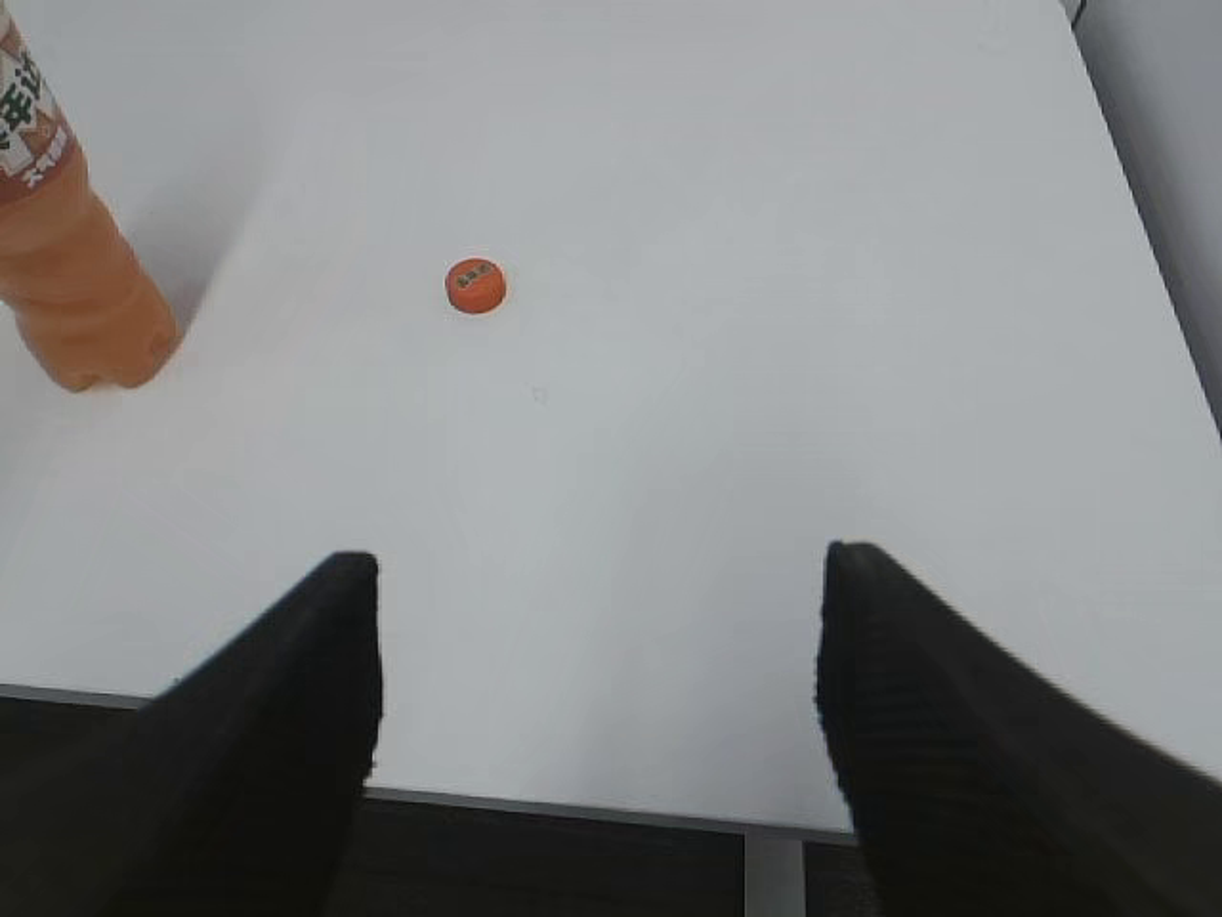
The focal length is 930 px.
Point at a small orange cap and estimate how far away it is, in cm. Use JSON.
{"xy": [472, 281], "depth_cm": 46.3}
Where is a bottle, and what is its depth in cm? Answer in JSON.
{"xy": [96, 319], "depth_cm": 41.1}
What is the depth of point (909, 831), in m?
0.093
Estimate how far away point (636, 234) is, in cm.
50.2
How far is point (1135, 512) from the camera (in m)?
0.404
